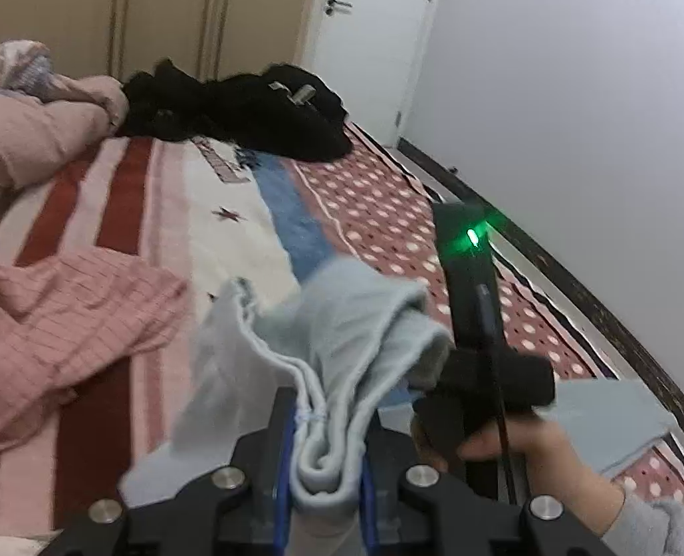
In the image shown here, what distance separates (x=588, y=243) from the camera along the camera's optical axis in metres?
1.634

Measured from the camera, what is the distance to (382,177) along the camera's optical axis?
0.905 metres

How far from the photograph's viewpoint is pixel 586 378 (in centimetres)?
47.7

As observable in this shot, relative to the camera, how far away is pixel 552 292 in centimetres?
175.3

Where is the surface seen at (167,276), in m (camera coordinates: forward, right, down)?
(0.449, -0.204, -0.003)

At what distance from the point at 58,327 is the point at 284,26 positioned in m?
1.822

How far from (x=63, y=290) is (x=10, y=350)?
0.111 meters

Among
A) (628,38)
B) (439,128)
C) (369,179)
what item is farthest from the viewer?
(439,128)

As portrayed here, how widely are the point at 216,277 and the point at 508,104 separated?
2.056m

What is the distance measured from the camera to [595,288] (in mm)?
1617

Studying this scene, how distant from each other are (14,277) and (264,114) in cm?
67.0

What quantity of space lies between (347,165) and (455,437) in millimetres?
795

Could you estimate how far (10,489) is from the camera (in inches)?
8.62

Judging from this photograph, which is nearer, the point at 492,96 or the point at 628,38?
the point at 628,38

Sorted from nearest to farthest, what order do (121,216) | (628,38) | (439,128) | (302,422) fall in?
(302,422) → (121,216) → (628,38) → (439,128)

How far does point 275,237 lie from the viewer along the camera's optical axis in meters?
0.608

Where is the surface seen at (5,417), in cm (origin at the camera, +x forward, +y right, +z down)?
(24.0, -28.2, 11.5)

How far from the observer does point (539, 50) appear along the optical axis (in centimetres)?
169.3

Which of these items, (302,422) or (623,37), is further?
(623,37)

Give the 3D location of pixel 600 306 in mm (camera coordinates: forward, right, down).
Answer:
(1587, 1181, 120)

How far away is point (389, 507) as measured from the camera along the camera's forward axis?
0.229 feet

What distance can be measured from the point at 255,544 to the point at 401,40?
296.3 centimetres

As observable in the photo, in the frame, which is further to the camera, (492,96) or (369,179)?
(492,96)
